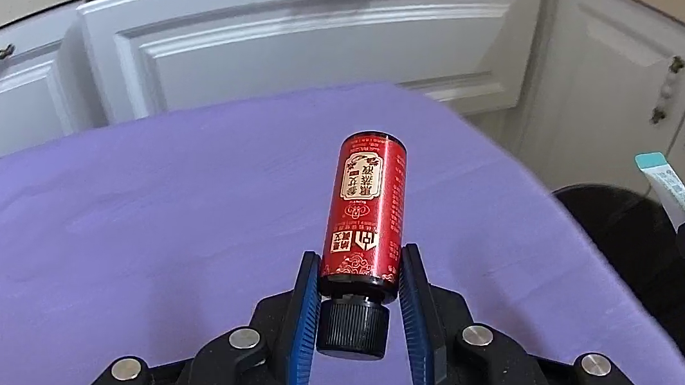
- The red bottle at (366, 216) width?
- 0.8 inches
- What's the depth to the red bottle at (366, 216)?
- 4.4 inches
